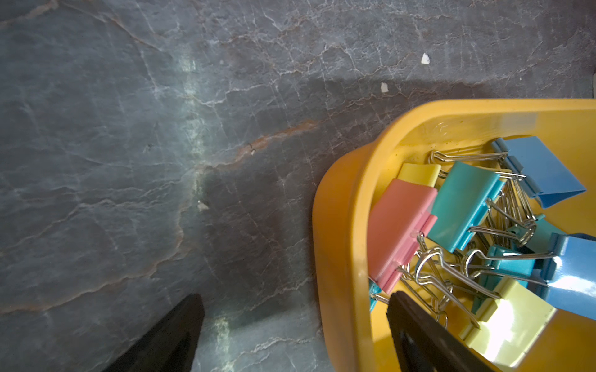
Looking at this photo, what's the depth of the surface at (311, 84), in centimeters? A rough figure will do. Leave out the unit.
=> 14
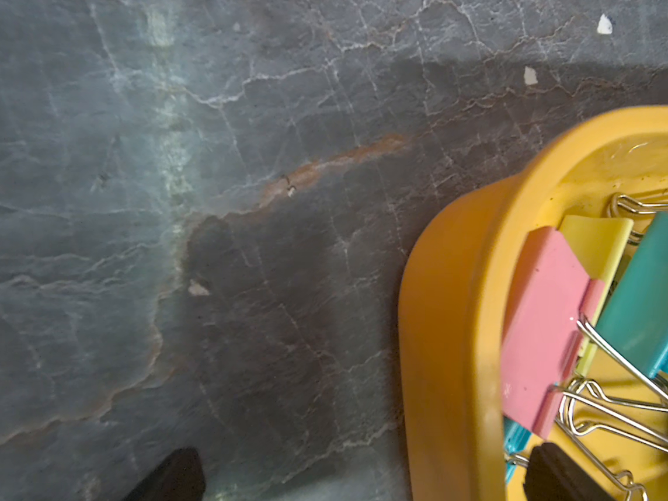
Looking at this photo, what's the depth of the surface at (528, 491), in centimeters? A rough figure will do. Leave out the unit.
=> 9
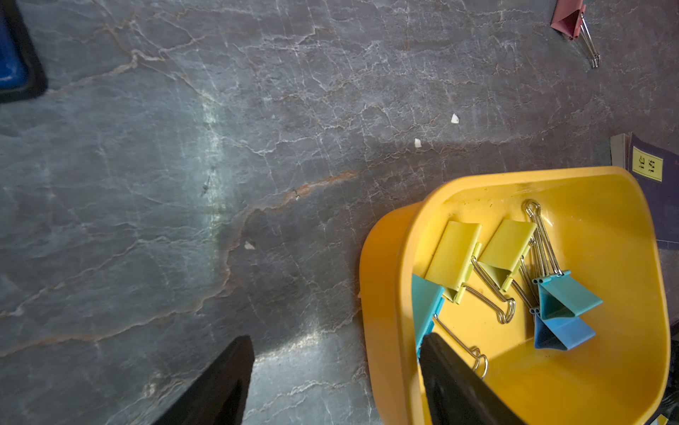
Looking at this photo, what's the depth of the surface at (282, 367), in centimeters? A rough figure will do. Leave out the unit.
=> 14
